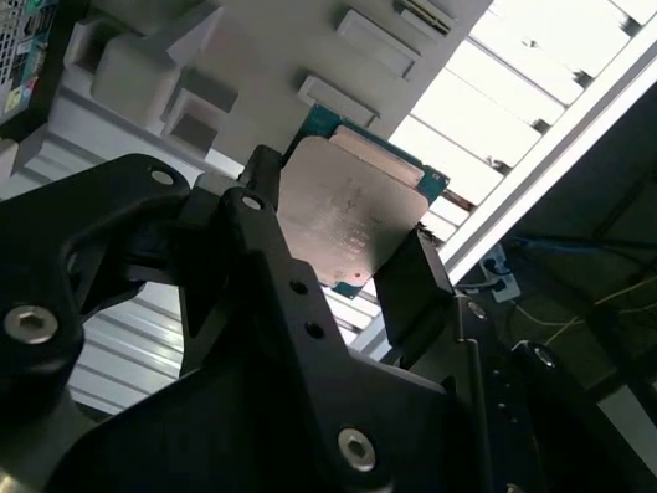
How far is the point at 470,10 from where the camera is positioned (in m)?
0.307

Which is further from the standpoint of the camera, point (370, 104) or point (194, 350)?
point (370, 104)

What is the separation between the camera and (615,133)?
119.6 cm

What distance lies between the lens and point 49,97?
1.064 ft

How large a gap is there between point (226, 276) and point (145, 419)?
37 millimetres

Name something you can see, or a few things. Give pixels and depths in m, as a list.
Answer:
- cpu [352, 216]: 0.143 m

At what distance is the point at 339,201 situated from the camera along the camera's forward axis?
0.139 meters

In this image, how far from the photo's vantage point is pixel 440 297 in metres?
0.126

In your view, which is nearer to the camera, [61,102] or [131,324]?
[61,102]

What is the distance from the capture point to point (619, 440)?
0.097 meters

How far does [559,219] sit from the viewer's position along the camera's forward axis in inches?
52.09

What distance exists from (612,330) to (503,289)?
0.323m

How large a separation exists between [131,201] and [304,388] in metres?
0.050

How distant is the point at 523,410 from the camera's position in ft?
0.293

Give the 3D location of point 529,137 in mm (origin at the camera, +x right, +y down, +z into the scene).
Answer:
(147, -80, 364)

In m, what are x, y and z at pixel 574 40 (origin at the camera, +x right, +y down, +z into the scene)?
(0.163, -0.137, 0.327)

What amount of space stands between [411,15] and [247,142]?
142 mm

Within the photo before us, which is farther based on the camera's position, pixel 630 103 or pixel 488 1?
pixel 630 103
